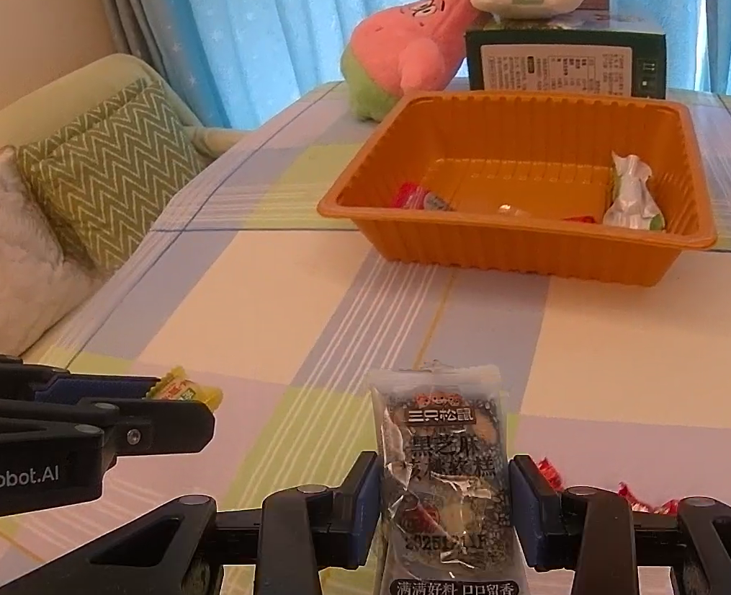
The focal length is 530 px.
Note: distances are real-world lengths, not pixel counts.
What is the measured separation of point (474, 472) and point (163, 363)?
1.046 ft

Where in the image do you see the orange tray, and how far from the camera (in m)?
(518, 250), 0.355 m

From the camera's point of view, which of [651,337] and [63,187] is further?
[63,187]

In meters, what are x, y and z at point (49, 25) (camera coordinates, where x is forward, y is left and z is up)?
(1.244, 0.960, 0.803)

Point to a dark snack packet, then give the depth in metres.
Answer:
[442,474], 0.131 metres

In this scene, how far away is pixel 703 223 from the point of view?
287 millimetres

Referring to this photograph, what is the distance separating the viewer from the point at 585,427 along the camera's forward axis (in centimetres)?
27.0

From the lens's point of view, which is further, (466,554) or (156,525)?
(466,554)

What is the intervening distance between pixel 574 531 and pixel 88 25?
1803mm

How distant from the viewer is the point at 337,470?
0.944ft

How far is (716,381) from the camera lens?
10.52 inches

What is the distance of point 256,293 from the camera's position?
43.0 centimetres

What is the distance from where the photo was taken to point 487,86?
517 millimetres

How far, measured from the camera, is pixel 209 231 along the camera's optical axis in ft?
1.730

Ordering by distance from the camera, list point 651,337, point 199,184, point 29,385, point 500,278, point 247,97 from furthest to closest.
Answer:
point 247,97, point 199,184, point 500,278, point 651,337, point 29,385

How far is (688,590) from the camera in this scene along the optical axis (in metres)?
0.062

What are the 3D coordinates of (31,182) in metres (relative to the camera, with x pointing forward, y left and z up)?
(1.052, 0.778, 0.274)

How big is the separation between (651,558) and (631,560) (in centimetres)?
1.7

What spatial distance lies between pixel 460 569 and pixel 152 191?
1205 mm
